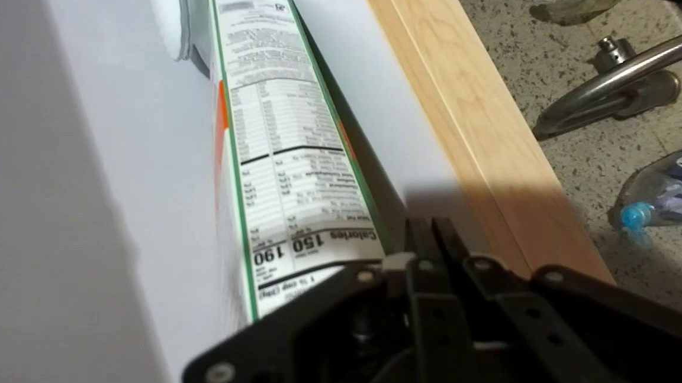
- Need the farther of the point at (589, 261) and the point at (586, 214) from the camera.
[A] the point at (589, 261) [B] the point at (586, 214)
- [B] the point at (586, 214)
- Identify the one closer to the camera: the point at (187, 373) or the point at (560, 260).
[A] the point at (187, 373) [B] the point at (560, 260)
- [A] the point at (187, 373)
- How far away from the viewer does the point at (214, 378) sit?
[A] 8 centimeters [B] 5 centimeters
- [A] 8 centimeters
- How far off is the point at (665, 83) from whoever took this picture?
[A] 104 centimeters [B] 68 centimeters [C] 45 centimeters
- [B] 68 centimeters
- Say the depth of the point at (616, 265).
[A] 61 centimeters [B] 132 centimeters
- [A] 61 centimeters
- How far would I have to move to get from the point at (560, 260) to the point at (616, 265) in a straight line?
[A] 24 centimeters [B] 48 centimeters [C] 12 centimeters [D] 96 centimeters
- [B] 48 centimeters
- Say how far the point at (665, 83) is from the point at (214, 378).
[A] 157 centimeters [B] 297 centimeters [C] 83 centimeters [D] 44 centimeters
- [C] 83 centimeters
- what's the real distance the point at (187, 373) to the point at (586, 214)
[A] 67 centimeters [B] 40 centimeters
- [A] 67 centimeters
